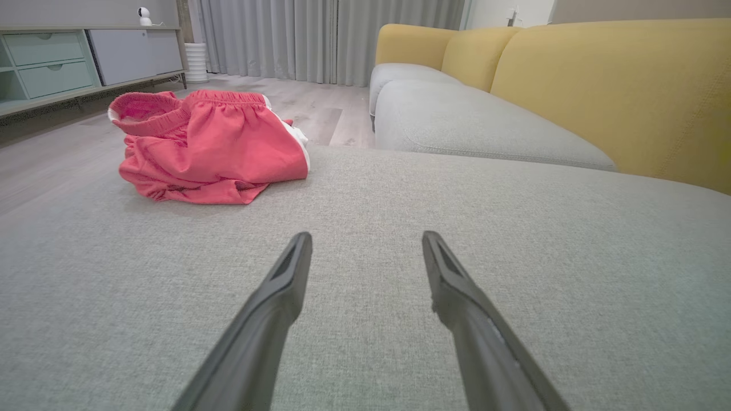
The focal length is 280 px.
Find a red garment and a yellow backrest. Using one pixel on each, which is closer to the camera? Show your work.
Red garment: at (212, 146), depth: about 25.6 cm
Yellow backrest: at (625, 80), depth: about 71.3 cm
Compare the depths: 25.6 < 71.3
Closer to the camera: red garment
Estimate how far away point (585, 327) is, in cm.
18.6
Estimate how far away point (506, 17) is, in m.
2.052
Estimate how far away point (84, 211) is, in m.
0.259
